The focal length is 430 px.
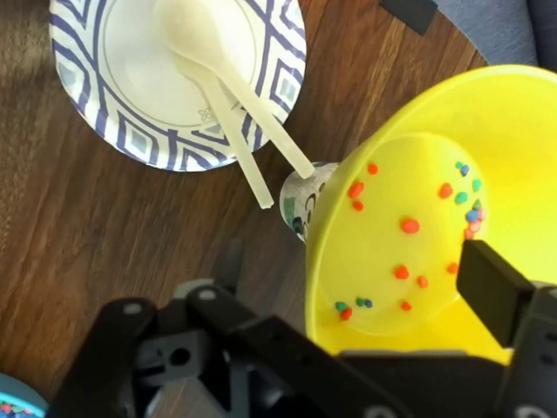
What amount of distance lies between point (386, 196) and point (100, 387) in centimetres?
18.1

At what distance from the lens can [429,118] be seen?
0.210m

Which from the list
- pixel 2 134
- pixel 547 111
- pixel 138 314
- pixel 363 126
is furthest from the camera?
pixel 363 126

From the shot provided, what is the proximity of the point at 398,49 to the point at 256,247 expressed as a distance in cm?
19.5

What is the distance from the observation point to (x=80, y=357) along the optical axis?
9.0 cm

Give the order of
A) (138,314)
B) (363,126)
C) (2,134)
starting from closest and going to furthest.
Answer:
(138,314), (2,134), (363,126)

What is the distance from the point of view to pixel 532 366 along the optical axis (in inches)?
3.25

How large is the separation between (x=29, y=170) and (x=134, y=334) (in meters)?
0.220

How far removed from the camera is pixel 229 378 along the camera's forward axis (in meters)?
0.100

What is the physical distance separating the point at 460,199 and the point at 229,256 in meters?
0.164

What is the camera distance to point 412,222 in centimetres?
24.0

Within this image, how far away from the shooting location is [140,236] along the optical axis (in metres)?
0.305

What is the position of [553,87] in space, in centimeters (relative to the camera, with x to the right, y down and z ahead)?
(11.3, -5.0, 17.7)

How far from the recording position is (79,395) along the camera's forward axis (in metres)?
0.080

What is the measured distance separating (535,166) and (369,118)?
0.482 ft

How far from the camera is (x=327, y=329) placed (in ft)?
0.727

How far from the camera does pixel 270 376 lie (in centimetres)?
8.3

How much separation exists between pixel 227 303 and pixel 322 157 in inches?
9.61

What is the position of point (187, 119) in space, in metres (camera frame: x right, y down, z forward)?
(-0.062, -0.061, 0.290)

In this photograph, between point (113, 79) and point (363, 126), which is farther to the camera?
point (363, 126)

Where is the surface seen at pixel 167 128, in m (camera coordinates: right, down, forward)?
(-0.073, -0.053, 0.281)

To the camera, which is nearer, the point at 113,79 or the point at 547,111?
the point at 547,111
